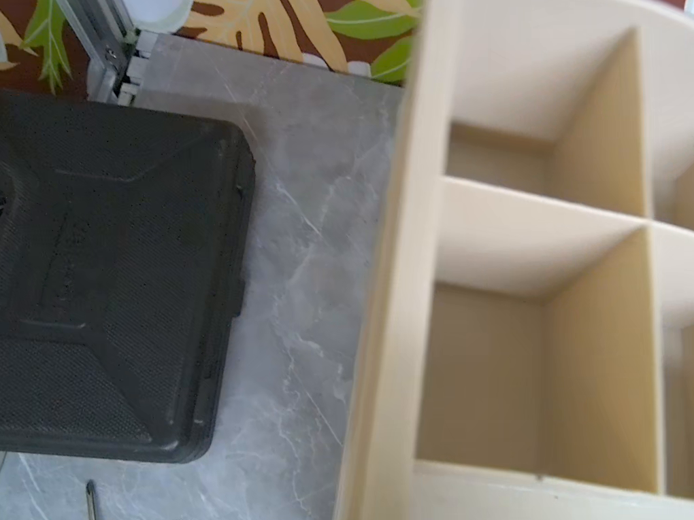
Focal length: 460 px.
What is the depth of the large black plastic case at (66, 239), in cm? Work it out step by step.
Physical size ≈ 22.6 cm
Endpoints: (36, 451), (87, 102)
Apparent size = sqrt((87 - 36)^2 + (451 - 102)^2) = 353 px
Depth = focal length * physical size / apparent size = 460 * 22.6 / 353 = 29.5 cm
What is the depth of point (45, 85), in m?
0.39
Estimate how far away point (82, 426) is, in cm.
27.2
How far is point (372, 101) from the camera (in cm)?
43.8
